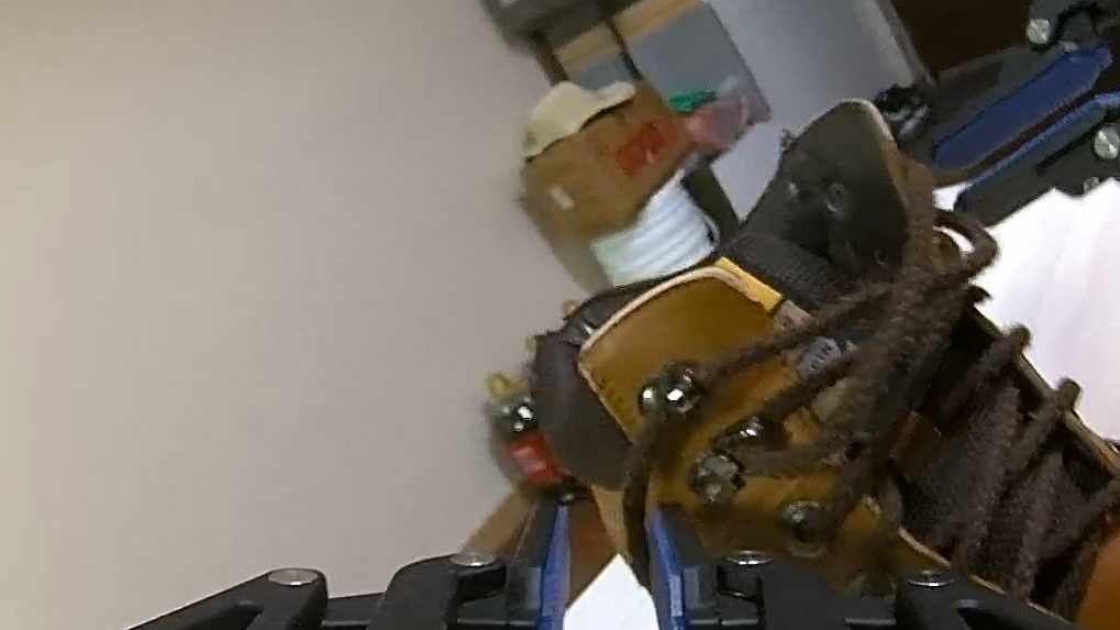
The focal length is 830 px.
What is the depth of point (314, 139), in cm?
191.6
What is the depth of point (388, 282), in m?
2.033
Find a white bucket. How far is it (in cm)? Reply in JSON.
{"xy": [667, 239], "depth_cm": 220.2}
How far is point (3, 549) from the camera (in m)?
1.281
